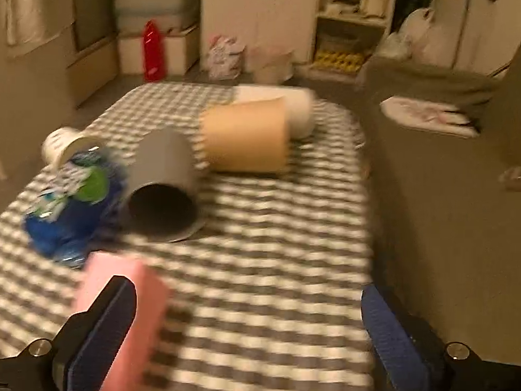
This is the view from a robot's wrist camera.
Input: In the camera's view, which way would the brown paper cup seen at (245, 138) need to slide to line up with the gray cup seen at (159, 207): left or right?
Output: left
Input: If the arm must approach the gray cup seen at (159, 207) from the side without crossing over the brown paper cup seen at (245, 138) in the image, should it come from the left or right?
Output: left
